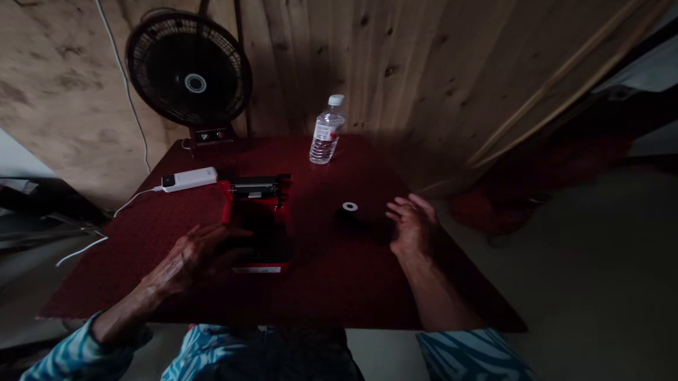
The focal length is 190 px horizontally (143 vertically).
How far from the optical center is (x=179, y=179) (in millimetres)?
378

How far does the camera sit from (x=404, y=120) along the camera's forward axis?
1.03m

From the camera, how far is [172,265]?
5.85 inches

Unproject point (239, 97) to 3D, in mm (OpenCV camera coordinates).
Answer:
(-281, -372, 507)

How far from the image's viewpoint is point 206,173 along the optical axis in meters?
0.42

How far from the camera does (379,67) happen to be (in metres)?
0.80

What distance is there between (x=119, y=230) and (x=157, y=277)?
28.4 centimetres

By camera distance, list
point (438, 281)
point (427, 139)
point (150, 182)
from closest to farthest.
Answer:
point (438, 281), point (150, 182), point (427, 139)

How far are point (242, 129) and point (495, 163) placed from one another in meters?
1.46

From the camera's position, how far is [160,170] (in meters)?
0.42

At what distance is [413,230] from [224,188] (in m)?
0.31

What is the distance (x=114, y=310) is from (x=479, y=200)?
1.75 metres

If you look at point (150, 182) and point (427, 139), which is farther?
point (427, 139)

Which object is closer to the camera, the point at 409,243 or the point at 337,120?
the point at 409,243

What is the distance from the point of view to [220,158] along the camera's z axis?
1.711 feet

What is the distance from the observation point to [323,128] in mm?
494

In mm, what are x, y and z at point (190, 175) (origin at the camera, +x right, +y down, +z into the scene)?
(-378, -58, 398)

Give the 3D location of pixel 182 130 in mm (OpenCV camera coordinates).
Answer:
(-677, -373, 669)

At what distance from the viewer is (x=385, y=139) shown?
105.1 cm

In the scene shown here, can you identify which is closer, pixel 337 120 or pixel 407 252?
pixel 407 252

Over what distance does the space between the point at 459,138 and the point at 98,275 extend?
151.0 centimetres

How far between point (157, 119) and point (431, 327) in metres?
1.12

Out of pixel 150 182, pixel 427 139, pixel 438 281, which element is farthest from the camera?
pixel 427 139
